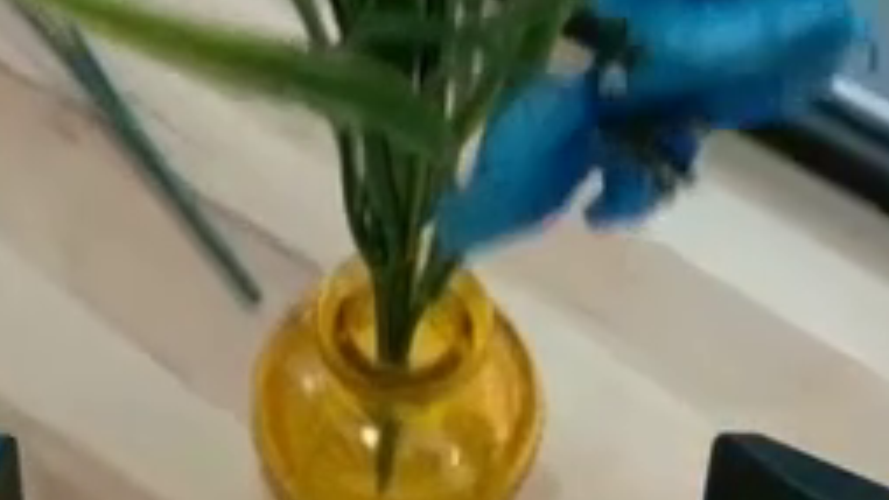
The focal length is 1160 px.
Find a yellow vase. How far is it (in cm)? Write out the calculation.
Location: (397, 445)
Endpoints: (254, 432), (529, 460)
Size in pixels = √((529 − 254)² + (460 − 432)²) = 276 px
True size ≈ 6.0 cm
Depth = focal length × true size ÷ size in pixels = 1160 × 6.0 ÷ 276 = 25.2 cm
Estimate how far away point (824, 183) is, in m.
0.385
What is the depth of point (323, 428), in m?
0.243
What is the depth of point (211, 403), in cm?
35.5
